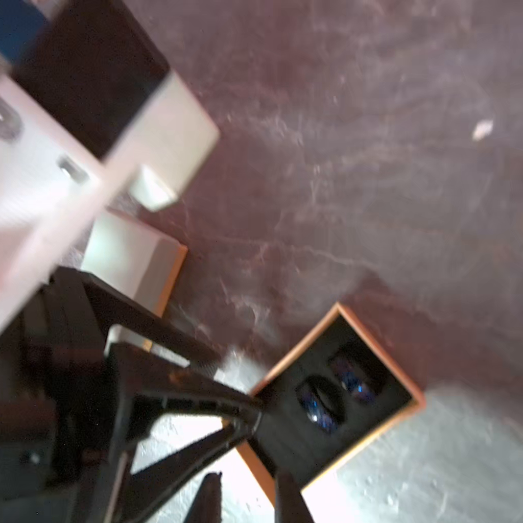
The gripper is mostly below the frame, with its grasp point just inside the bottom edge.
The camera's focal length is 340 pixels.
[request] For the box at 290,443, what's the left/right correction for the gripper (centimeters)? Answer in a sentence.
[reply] Seen from the wrist camera, the box at 290,443 is offset from the fingertips by 2.2 cm to the right.
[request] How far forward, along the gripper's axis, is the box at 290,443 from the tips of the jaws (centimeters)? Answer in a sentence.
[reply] Ignoring sideways offset, the box at 290,443 is ahead of the fingertips along the gripper's axis by 5.1 cm.
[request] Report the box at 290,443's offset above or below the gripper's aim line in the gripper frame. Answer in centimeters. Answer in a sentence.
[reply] The up/down offset of the box at 290,443 from the tool axis, in the gripper's frame, is 3.7 cm down.
